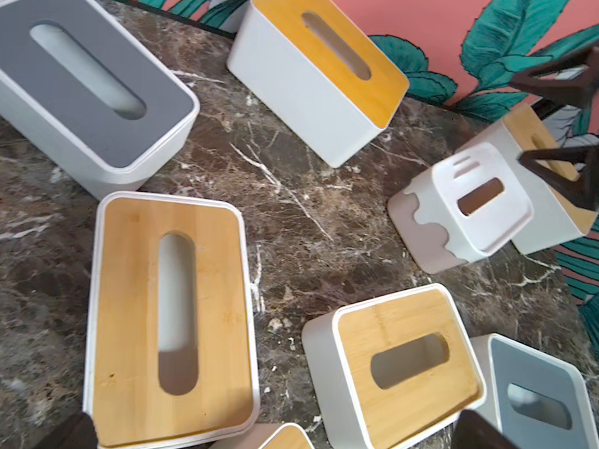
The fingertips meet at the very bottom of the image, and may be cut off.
How far to the side of the end effector does the small bamboo box at column 393, row 365 lie in cm?
Right 12.1 cm

fingertips to the small bamboo box at column 393, row 365, forward component along the approach axis only in cm?
19.8 cm

